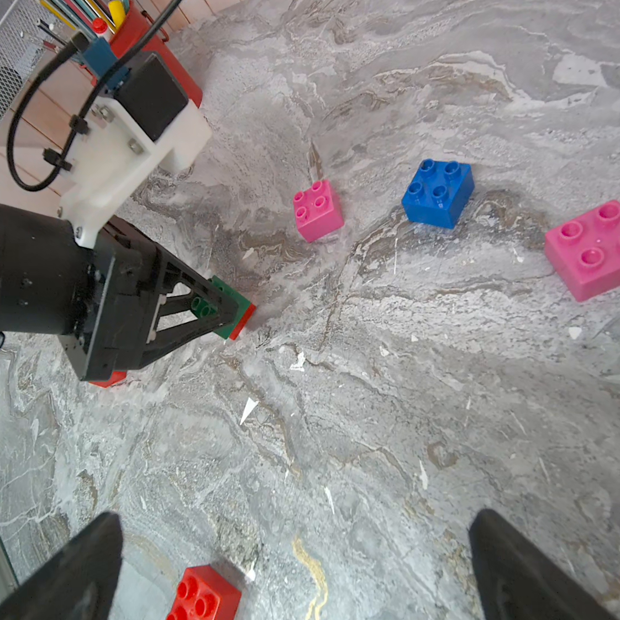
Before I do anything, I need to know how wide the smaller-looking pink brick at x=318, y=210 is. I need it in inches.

1.4

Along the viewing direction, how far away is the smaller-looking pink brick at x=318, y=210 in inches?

11.0

